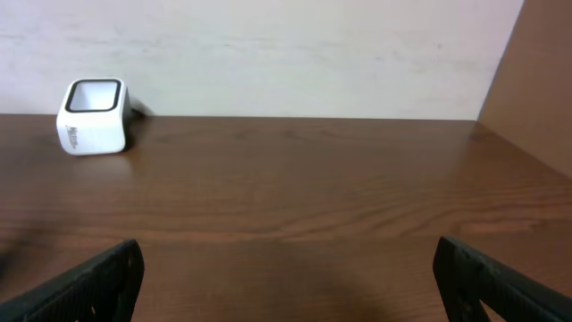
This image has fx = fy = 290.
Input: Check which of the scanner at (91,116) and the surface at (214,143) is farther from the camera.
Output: the surface at (214,143)
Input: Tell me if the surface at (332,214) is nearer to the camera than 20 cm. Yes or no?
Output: no
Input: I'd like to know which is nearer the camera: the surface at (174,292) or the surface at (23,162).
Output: the surface at (174,292)
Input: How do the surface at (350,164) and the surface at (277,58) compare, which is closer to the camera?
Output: the surface at (350,164)
